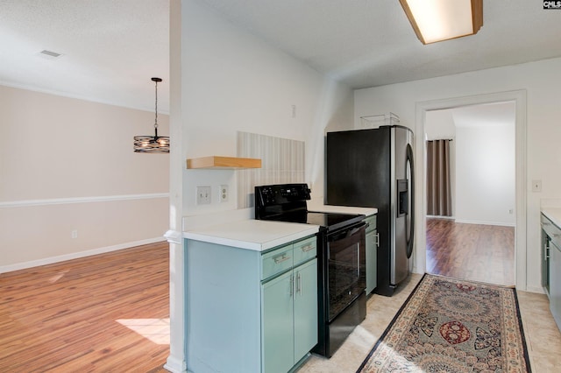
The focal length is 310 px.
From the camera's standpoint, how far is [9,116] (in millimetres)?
3986

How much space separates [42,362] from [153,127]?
4.22 meters

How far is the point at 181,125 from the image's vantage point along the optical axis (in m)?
1.93

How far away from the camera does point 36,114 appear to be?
423 centimetres

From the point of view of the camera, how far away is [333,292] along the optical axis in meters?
2.12

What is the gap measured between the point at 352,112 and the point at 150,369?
3.65 m

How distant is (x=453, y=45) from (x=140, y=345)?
357 centimetres

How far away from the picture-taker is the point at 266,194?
2.47 meters

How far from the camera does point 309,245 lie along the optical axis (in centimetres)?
198

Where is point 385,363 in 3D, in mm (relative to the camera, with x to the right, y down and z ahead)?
(678, 1148, 2006)

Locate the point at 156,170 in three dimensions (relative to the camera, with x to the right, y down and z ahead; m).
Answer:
(-2.29, -0.30, 5.73)

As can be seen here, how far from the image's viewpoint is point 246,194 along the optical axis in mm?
2447

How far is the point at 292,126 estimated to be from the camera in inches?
119

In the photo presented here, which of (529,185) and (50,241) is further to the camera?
(50,241)

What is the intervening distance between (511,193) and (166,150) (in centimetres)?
771

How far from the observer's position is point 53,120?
439 cm

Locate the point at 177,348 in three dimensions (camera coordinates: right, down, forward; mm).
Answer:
(-656, 1031, 1977)

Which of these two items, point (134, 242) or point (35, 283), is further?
point (134, 242)

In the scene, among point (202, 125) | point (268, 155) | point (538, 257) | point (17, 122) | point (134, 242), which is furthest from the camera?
point (134, 242)

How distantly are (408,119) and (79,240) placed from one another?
16.4ft

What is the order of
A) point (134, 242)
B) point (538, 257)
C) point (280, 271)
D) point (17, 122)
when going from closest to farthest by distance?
point (280, 271)
point (538, 257)
point (17, 122)
point (134, 242)

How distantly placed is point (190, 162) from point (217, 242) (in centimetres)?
54

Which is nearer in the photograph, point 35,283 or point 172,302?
point 172,302
